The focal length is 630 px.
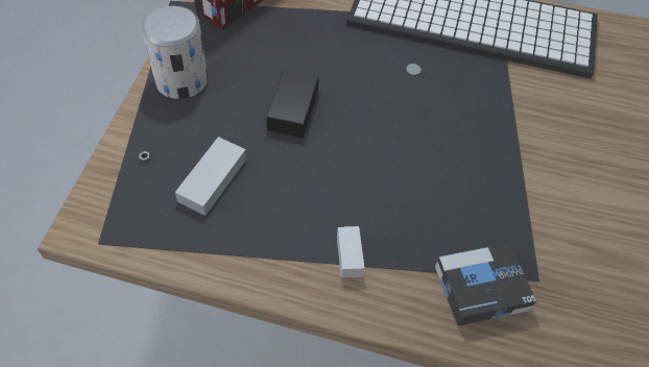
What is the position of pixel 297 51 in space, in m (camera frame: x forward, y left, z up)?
(0.929, 0.039, 0.195)

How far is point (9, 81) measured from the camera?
6.484 ft

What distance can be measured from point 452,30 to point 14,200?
1.36 metres

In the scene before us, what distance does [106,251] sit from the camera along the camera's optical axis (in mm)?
739

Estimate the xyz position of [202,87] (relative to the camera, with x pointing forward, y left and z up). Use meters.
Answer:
(0.873, 0.170, 0.135)

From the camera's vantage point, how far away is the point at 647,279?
29.70 inches

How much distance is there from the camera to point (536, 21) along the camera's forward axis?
0.96m

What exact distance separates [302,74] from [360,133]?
11.5 cm

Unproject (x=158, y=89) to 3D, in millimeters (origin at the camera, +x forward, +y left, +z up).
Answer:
(869, 233, 132)

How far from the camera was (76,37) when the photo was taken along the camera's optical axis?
209.8 centimetres

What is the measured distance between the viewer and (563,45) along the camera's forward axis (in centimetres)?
93.4

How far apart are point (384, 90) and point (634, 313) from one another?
41.0 centimetres

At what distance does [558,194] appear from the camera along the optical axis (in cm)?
81.3

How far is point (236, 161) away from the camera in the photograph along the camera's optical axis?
78.9cm

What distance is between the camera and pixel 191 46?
2.616ft
